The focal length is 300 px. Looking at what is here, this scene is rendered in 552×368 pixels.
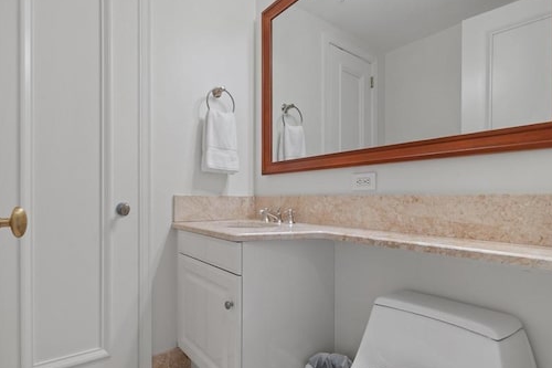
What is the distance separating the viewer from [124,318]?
4.41 ft

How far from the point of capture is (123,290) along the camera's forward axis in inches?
53.2

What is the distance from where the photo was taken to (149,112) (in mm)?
1492

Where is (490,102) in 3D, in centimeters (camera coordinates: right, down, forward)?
(69, -26, 108)

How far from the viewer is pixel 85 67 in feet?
4.34

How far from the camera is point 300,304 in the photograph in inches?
50.6

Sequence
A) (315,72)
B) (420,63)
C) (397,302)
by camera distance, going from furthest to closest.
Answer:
(315,72) → (420,63) → (397,302)

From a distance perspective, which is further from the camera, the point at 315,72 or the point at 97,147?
the point at 315,72

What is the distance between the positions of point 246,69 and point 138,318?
1.54 m

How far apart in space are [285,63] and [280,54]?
0.07 m

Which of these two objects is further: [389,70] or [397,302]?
[389,70]

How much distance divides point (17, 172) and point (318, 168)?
132 centimetres

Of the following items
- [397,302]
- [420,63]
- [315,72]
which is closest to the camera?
[397,302]

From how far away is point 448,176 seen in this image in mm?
1143

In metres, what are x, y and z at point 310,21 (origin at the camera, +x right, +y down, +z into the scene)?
(0.17, -0.85, 1.70)

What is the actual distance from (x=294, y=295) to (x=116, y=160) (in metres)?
1.01

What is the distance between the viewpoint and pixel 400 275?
125 centimetres

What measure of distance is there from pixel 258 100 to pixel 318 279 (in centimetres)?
113

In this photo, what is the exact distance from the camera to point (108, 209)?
52.5 inches

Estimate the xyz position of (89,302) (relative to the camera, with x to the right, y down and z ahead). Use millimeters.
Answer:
(-845, 536, 1267)

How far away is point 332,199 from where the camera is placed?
4.84 ft

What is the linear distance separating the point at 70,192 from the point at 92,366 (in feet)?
2.59
